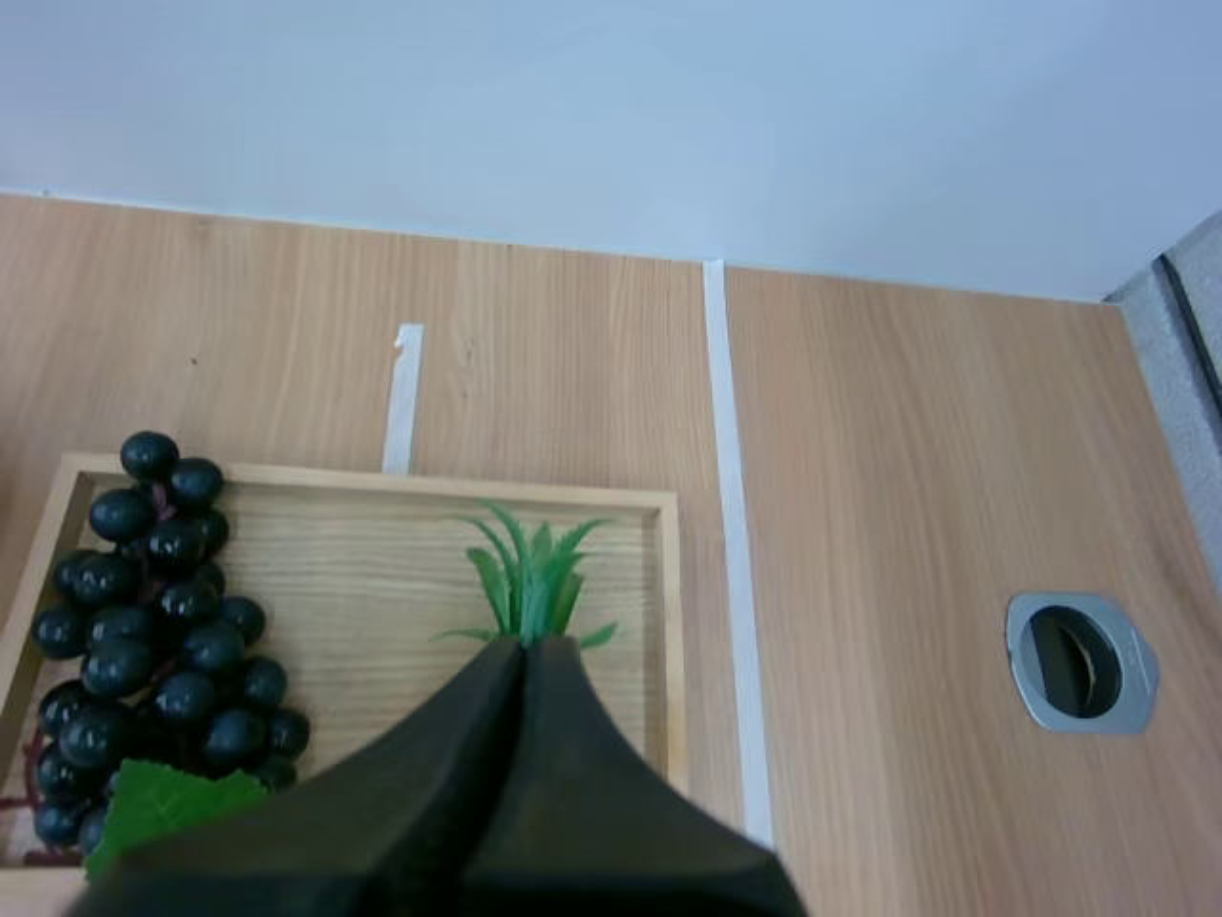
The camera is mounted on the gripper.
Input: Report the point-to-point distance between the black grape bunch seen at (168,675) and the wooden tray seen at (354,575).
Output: The distance separating the black grape bunch seen at (168,675) and the wooden tray seen at (354,575) is roughly 8.2 cm.
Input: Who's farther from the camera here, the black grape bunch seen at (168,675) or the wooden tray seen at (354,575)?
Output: Of the black grape bunch seen at (168,675) and the wooden tray seen at (354,575), the one with the larger depth is the wooden tray.
